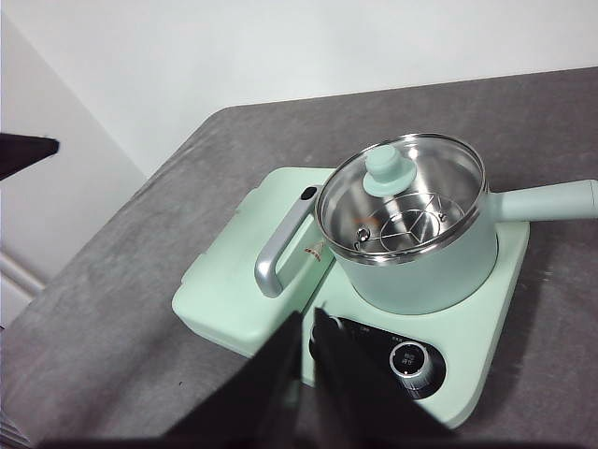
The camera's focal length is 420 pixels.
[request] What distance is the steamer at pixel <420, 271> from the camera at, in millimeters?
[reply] It's roughly 349 millimeters from the lens.
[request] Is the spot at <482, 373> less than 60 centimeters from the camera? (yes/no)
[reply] yes
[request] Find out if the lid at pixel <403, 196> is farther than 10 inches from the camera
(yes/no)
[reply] yes
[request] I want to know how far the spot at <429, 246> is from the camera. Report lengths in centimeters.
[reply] Approximately 33.3 centimeters.
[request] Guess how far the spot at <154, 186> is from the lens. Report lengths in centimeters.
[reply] Close to 94.6 centimeters.
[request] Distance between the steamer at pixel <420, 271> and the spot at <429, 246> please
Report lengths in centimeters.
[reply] Just about 2.7 centimeters.
